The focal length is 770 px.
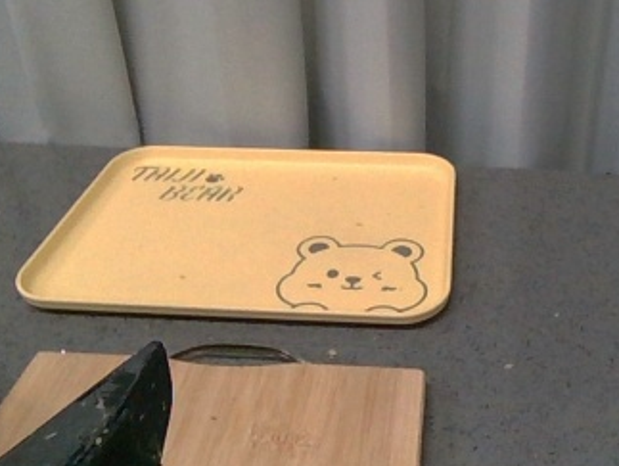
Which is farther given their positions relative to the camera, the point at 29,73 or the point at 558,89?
the point at 29,73

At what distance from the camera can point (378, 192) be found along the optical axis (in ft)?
2.177

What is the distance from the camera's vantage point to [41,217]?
2.202ft

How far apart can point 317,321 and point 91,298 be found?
163 millimetres

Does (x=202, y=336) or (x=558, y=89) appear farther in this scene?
(x=558, y=89)

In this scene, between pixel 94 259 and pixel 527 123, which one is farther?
pixel 527 123

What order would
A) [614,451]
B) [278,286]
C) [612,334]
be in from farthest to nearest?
[278,286]
[612,334]
[614,451]

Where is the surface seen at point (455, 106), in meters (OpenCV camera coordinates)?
(0.139, -0.121, 0.712)

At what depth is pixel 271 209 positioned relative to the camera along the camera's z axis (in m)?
0.651

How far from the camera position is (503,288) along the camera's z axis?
21.44 inches

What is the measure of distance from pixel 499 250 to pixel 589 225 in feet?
0.285

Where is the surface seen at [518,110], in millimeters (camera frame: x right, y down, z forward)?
(188, -110, 666)

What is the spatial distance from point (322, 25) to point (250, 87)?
0.085 meters

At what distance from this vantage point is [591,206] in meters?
0.634

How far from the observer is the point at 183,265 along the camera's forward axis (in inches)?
23.40

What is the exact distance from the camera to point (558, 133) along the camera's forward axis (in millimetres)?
697

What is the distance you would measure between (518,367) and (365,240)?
0.567 feet

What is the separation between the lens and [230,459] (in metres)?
0.412

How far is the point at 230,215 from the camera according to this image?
2.132ft

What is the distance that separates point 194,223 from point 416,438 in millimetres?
300

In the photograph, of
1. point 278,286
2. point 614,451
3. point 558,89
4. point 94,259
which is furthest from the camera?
point 558,89

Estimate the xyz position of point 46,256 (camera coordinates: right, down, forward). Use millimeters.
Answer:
(-197, 16, 610)

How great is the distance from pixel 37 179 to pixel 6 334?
21.9 centimetres
